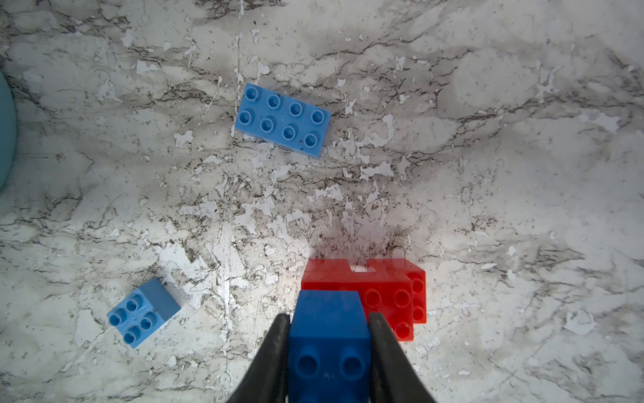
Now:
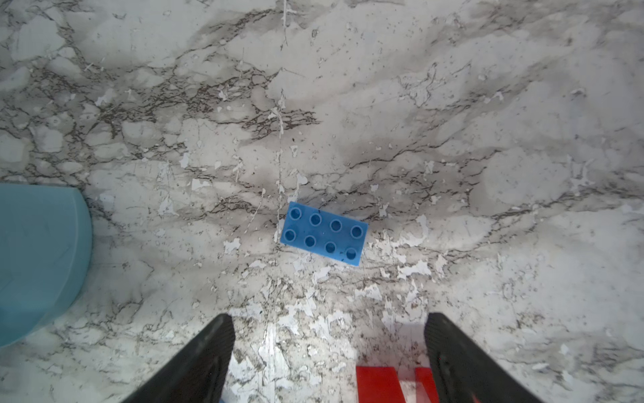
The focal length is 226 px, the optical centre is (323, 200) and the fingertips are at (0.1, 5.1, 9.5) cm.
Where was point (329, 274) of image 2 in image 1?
[290, 173]
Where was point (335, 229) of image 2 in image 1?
[294, 113]
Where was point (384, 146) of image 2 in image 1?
[355, 37]
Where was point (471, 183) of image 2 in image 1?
[441, 83]
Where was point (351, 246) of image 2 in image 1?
[311, 132]
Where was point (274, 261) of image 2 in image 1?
[231, 157]
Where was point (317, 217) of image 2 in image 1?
[275, 99]
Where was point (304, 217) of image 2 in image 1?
[261, 98]
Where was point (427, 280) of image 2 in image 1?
[389, 182]
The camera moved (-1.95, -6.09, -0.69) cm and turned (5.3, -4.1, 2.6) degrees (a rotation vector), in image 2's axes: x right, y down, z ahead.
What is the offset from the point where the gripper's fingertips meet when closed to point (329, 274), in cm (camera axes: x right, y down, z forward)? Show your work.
Match in image 1: (290, 173)
Lens distortion: small, but non-square pixels can throw off triangulation
Depth by eye ≈ 19.1 cm
Right of the camera ≈ 0.5 cm
Down from the camera ≈ 5.8 cm
Offset = (right, down, depth) - fingertips = (0.5, 5.8, 19.1) - (0.1, 5.1, 9.5) = (0.4, 0.7, 9.6) cm
Between the fingers? no
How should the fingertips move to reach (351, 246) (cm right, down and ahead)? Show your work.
Match in image 1: (311, 132)
Lens distortion: small, but non-square pixels can throw off triangulation
Depth by eye ≈ 17.3 cm
Right of the camera ≈ 2.2 cm
Down from the camera ≈ 3.3 cm
Offset = (right, down, depth) - fingertips = (2.2, 3.3, 17.3) - (0.1, 5.1, 9.5) = (2.1, -1.8, 7.8) cm
Between the fingers? no
